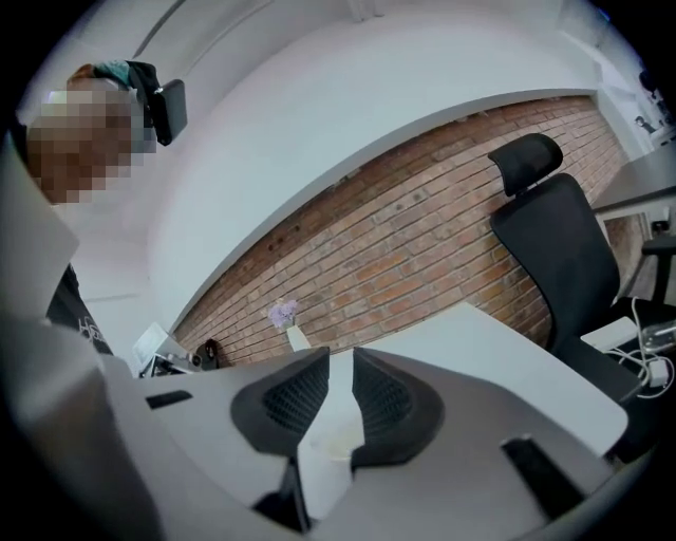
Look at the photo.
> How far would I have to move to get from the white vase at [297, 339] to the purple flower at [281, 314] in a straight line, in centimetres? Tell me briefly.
Between the white vase at [297, 339] and the purple flower at [281, 314], the distance is 14.1 centimeters.
